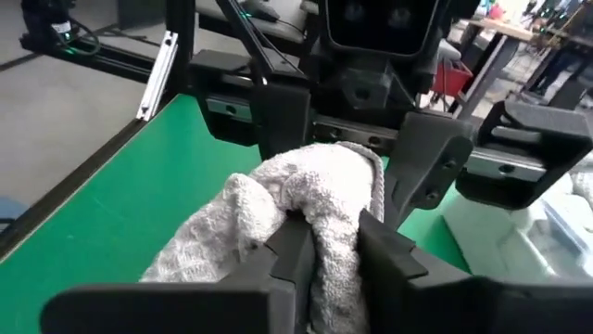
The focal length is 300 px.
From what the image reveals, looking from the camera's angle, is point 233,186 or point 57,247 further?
point 57,247

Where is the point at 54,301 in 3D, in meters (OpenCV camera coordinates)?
(-0.028, 0.015, 0.034)

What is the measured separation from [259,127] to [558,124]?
0.137 metres

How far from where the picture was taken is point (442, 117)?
13.7 centimetres

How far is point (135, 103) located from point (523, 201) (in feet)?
1.917

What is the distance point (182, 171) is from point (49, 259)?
17.2 centimetres

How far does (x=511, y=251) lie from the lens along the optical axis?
347 mm

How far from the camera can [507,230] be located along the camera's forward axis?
35.8 centimetres

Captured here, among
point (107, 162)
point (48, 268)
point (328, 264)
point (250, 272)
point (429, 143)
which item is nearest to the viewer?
point (250, 272)

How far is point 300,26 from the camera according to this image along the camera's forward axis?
2.868ft

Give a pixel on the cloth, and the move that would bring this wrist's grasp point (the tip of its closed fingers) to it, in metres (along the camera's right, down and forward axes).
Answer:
(296, 200), offset (-0.012, -0.008, -0.014)

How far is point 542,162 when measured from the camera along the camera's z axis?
142mm

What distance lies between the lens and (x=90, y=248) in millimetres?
293

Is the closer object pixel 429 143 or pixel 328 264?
pixel 328 264

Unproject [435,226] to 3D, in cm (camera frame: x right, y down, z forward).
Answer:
(20.5, 8.9, 45.1)

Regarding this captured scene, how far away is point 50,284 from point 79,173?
0.149 m

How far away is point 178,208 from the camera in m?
0.358

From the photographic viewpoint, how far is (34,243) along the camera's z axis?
0.282 m
